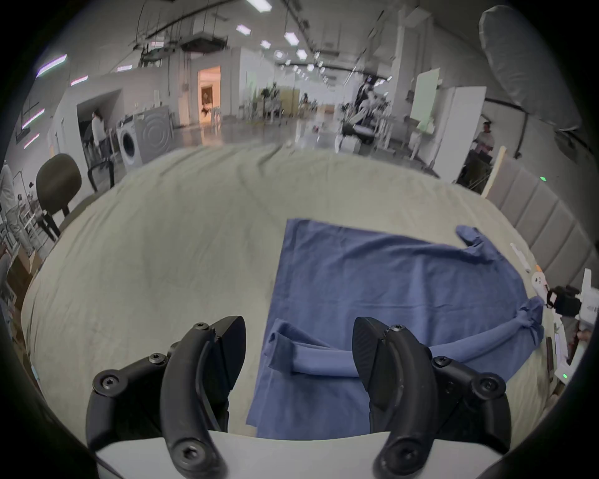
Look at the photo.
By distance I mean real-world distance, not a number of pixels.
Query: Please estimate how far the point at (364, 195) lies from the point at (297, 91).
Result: about 6621 mm
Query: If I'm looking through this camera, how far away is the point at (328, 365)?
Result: about 145 mm
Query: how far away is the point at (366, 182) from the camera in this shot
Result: about 529 mm
